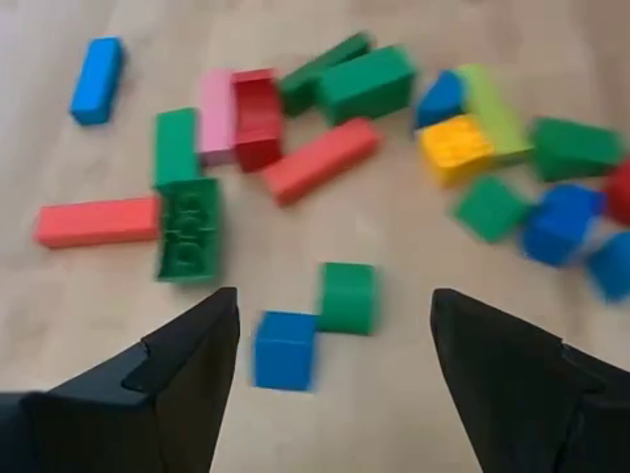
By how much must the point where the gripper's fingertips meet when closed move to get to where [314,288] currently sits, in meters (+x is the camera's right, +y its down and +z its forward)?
(-0.006, 0.009, 0.130)

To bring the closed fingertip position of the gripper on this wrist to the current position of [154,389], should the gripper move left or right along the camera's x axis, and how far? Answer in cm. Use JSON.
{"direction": "left", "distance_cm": 2.8}

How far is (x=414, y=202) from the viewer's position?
0.26m

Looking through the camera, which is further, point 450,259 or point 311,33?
point 311,33

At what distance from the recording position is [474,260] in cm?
24.3

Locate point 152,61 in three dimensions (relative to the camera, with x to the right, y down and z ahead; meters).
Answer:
(-0.129, -0.140, 0.333)

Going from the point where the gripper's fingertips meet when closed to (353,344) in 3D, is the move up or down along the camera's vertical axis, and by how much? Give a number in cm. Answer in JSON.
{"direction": "down", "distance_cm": 3.7}

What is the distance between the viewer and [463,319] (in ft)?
0.30

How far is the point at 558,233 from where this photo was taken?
0.713 ft

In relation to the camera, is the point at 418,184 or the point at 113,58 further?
the point at 113,58

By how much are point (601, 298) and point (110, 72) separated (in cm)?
35.2

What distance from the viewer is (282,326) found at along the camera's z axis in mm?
218

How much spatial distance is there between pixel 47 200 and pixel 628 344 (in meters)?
0.35

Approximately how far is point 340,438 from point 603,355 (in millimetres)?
138

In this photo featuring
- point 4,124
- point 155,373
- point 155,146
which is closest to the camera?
point 155,373

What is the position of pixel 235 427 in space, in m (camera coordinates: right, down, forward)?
(-0.040, 0.095, 0.208)

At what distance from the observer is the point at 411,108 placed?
0.971 ft

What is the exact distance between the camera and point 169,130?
0.28 meters

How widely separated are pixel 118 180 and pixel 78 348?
0.370 ft

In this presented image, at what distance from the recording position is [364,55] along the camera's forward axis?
28.1cm

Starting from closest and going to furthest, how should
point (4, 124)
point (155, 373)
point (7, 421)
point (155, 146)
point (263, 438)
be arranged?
point (7, 421), point (155, 373), point (263, 438), point (155, 146), point (4, 124)

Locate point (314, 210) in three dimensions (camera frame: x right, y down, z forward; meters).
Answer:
(-0.001, -0.016, 0.263)

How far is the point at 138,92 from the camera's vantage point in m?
0.32

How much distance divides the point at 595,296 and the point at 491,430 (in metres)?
0.19

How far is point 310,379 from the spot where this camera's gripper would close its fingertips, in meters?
0.12

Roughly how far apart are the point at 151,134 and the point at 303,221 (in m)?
0.13
